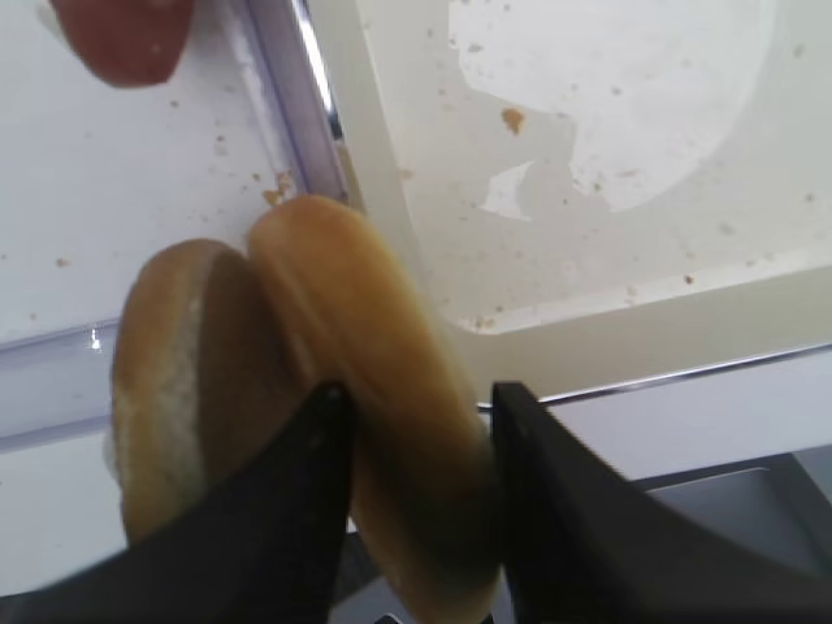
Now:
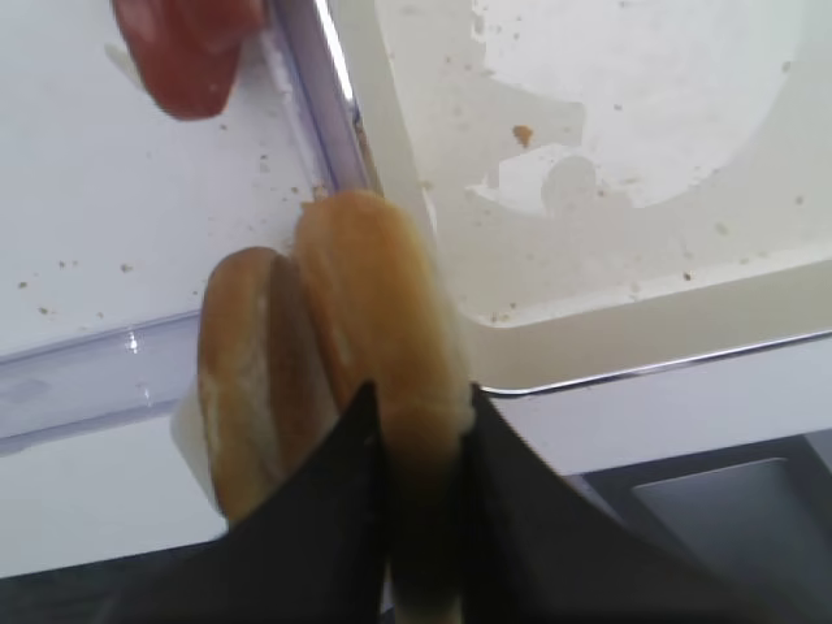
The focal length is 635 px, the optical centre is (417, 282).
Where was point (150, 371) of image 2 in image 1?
[90, 380]
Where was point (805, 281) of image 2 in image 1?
[814, 286]
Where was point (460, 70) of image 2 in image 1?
[446, 44]
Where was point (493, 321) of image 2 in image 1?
[477, 327]
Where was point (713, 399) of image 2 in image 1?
[709, 412]
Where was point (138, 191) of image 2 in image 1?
[75, 175]
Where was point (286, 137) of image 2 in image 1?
[247, 116]
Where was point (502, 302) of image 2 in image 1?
[487, 305]
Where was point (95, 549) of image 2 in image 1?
[31, 576]
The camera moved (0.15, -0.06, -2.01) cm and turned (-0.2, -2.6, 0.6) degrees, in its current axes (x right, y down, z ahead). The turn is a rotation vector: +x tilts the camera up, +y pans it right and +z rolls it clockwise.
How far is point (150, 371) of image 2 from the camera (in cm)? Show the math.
Same point in image 1: (90, 380)
Lens distortion: small
Without the rotation = (90, 380) rotated by (0.2, 2.6, -0.6) degrees = (127, 379)
Disparity in x = 127 - 150 = -23 px
Pixels from centre = 127 - 417 = -290 px
Depth = (focal length * move right - pixels from centre * move ahead) / disparity = (635 * 0.15 - (-290) * (-2.01)) / (-23) = (95.25 - 582.9) / (-23) = -487.65 / (-23) = 21.2 cm
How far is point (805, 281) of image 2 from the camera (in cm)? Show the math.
Same point in image 1: (814, 286)
Lens distortion: small
Without the rotation = (814, 286) rotated by (0.2, 2.6, -0.6) degrees = (855, 279)
Disparity in x = 855 - 805 = 50 px
Pixels from centre = 855 - 417 = 438 px
Depth = (focal length * move right - pixels from centre * move ahead) / disparity = (635 * 0.15 - 438 * (-2.01)) / 50 = (95.25 - (-880.38)) / 50 = 975.63 / 50 = 19.5 cm
